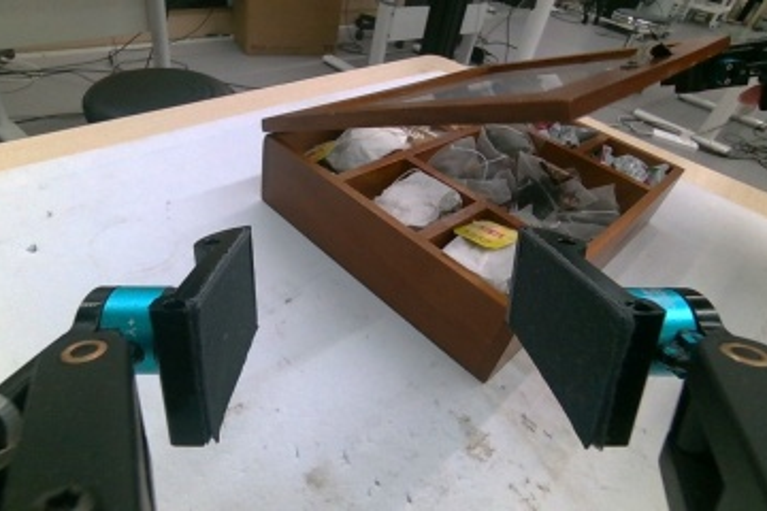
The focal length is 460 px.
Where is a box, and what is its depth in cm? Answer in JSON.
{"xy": [282, 26], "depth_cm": 241.1}
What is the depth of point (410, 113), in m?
0.24
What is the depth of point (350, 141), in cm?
30.8
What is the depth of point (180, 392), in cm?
8.0
